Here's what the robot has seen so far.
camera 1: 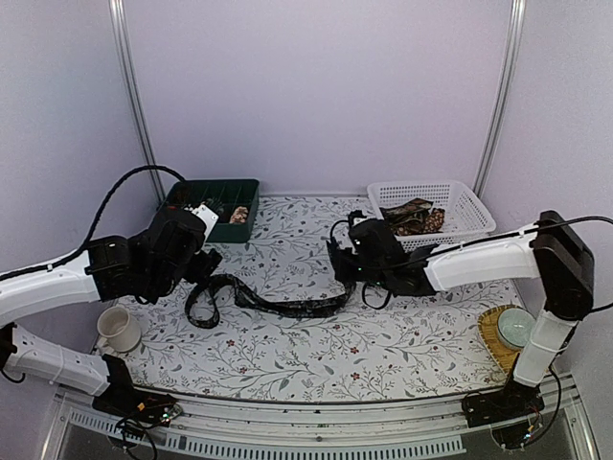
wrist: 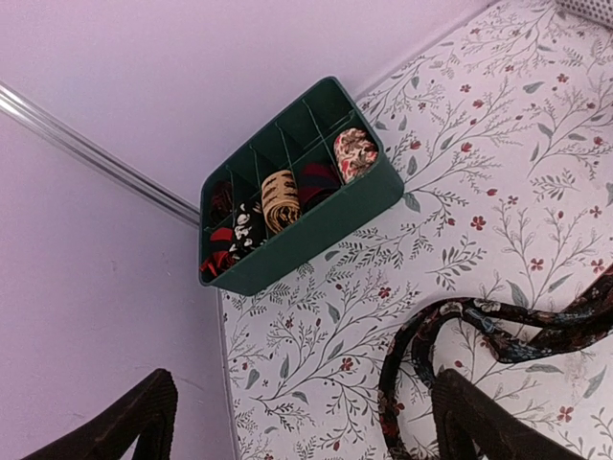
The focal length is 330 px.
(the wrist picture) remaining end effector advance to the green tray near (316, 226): 28.2cm
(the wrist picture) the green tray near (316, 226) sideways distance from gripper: 1.4cm right
